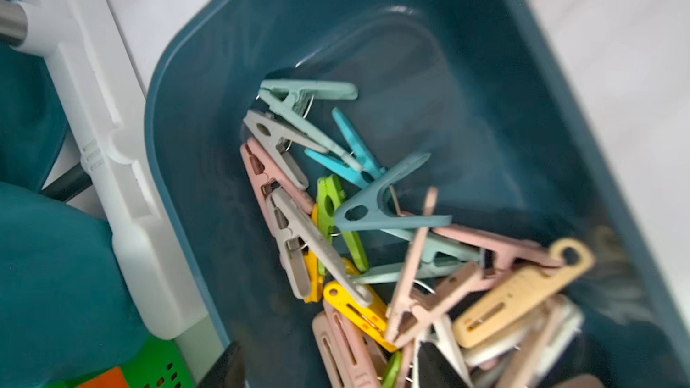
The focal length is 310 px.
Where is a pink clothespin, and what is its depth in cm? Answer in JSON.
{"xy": [507, 247], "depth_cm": 14.5}
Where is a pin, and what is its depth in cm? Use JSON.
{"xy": [363, 213], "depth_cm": 16.1}
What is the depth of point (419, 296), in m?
0.158
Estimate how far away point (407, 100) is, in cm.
16.4
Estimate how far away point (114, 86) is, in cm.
20.2
